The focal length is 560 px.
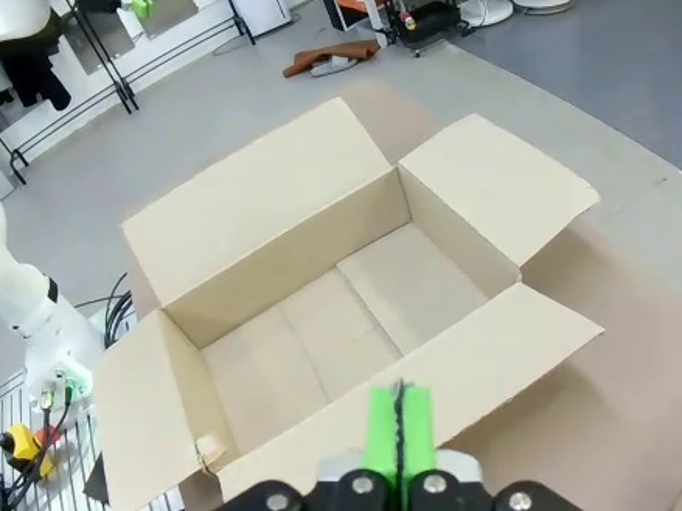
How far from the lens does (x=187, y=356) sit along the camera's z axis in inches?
25.95

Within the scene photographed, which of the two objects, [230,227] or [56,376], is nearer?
[230,227]

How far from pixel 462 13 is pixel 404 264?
287.3 centimetres

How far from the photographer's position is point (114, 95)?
395.4 cm

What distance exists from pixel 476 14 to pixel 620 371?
3.017m

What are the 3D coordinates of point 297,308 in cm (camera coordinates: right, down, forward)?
(-5.7, 6.9, 72.6)

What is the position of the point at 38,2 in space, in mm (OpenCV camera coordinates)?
(-453, -374, 679)

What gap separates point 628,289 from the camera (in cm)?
57.5

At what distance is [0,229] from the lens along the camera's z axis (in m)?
0.765

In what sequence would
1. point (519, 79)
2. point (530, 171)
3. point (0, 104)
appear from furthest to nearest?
point (0, 104)
point (519, 79)
point (530, 171)

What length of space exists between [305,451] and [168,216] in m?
0.367

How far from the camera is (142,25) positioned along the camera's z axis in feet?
12.380

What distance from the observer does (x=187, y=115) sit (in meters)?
3.382

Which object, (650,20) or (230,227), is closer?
(230,227)

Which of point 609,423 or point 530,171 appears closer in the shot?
point 609,423

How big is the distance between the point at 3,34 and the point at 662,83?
2536 millimetres

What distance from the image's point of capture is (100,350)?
3.152 ft

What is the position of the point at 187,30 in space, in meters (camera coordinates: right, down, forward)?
(-1.206, -1.744, 3.963)

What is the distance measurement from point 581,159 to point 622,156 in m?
0.166

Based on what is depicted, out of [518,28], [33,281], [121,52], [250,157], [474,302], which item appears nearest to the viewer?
[474,302]

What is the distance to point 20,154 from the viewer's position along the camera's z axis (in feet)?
12.360

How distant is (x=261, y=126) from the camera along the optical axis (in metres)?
2.930

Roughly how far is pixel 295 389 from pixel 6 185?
3938 millimetres
